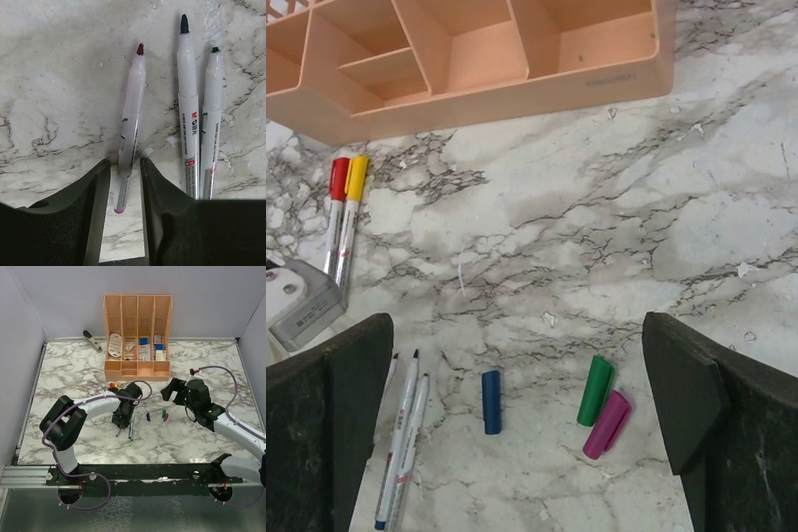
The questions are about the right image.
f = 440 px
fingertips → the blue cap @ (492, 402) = 16.0 cm
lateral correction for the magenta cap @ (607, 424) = right
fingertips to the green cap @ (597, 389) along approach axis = 2.8 cm
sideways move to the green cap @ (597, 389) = right 4.3 cm
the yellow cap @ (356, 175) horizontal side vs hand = left
